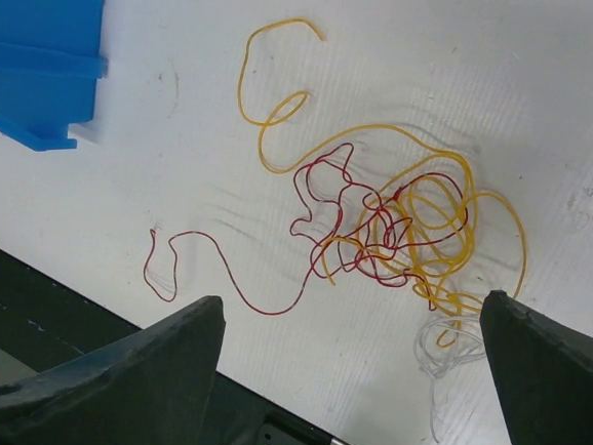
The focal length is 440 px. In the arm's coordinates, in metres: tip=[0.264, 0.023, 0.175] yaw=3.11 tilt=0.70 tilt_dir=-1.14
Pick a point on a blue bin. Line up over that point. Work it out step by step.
Blue bin: at (11, 64)
Where the gripper would land: (438, 217)
Offset right in the image ~ -0.277 m
Offset up in the image ~ 0.100 m
Image right, in the arm's axes = (cos(yaw), sin(yaw)) = (cos(3.11), sin(3.11)) = (-1.000, 0.032)
Image up, in the arm's axes = (-sin(yaw), cos(yaw)) = (-0.032, -1.000)
Move = offset right * image right + offset up * image up = -0.277 * (-1.000, 0.032) + 0.100 * (-0.032, -1.000) = (0.274, -0.109) m
Target = tip + move = (0.264, 0.023) + (0.274, -0.109) = (0.538, -0.086) m
Length of the move = sqrt(0.274**2 + (-0.109)**2) = 0.295 m
Already lined up (within 0.02 m)? 0.295 >= 0.02, so no
